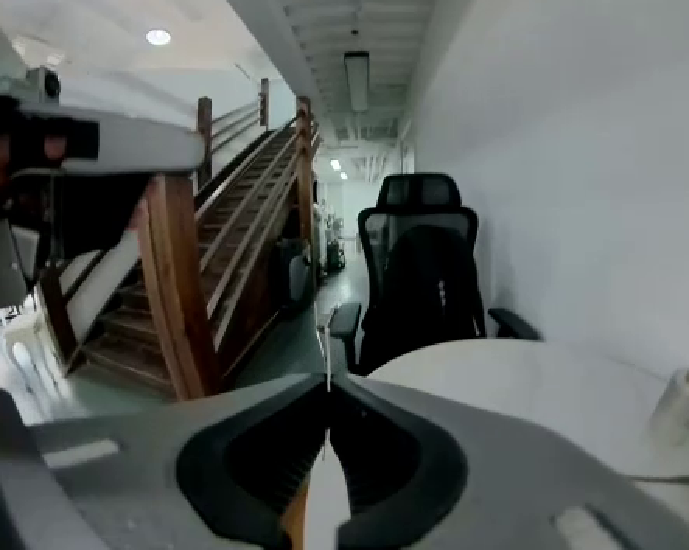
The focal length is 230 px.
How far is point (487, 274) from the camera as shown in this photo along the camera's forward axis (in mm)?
1003

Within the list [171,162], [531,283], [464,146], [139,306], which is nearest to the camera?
[171,162]

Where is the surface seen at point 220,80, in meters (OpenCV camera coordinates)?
(-1.927, -3.092, 2.708)

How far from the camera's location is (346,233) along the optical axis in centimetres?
407.5

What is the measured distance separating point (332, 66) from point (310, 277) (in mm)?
2337

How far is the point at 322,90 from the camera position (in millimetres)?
2489

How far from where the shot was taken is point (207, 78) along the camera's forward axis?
2442 millimetres

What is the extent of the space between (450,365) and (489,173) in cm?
97.3

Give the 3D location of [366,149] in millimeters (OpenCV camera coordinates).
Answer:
(394, -2125, 3676)

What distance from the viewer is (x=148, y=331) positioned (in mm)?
1248

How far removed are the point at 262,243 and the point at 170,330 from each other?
1174 mm

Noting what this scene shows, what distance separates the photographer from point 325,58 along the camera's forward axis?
180.4 centimetres

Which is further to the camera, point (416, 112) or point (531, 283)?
point (416, 112)

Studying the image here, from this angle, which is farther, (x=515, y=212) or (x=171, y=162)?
(x=515, y=212)

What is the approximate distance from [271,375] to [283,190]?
1.774 metres

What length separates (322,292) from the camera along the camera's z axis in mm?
2924

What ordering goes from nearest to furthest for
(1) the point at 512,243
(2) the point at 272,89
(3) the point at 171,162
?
1. (3) the point at 171,162
2. (1) the point at 512,243
3. (2) the point at 272,89

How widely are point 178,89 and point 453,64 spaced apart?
3097 mm

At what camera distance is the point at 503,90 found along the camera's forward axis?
0.691m

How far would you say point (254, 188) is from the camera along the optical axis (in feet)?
4.749

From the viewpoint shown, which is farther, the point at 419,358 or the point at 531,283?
the point at 531,283

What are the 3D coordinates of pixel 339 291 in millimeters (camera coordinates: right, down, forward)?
(-60, 211, 3007)

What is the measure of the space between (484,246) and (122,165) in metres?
1.239
